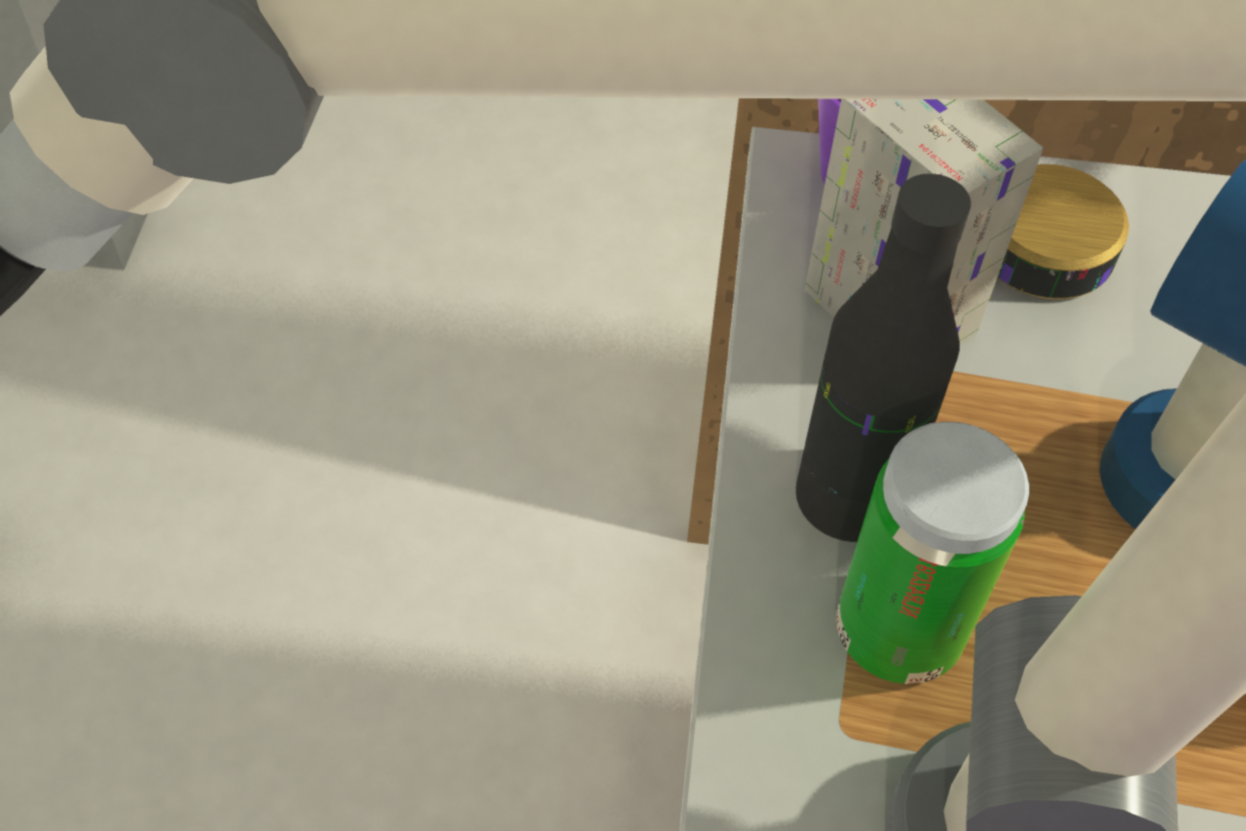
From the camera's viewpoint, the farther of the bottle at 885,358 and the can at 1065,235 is the can.
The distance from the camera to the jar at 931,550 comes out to 24.7 inches.
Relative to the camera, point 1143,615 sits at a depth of 18.1 inches.
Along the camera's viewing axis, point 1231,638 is 17.2 inches out.
